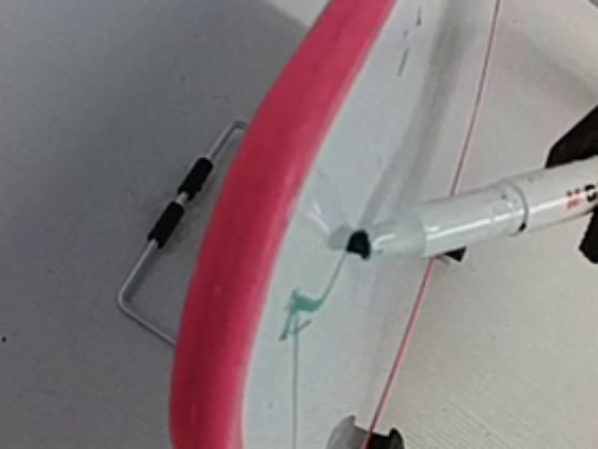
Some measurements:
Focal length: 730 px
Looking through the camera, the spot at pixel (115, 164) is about 417 mm away.
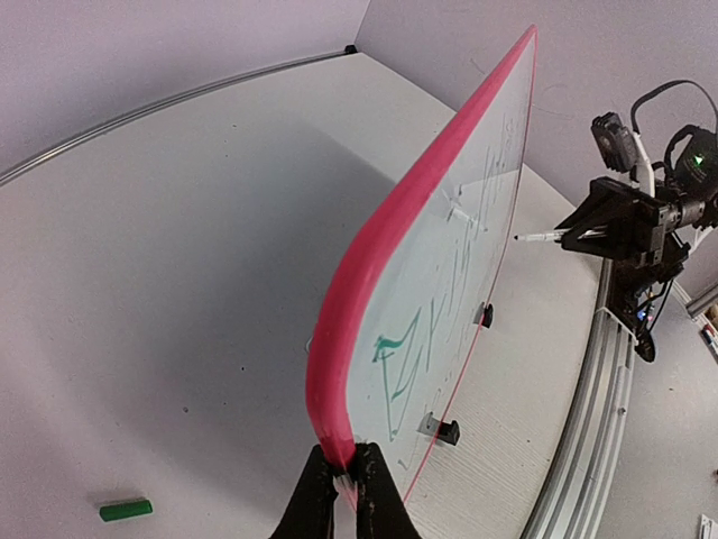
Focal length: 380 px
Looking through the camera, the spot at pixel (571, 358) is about 454 mm away.
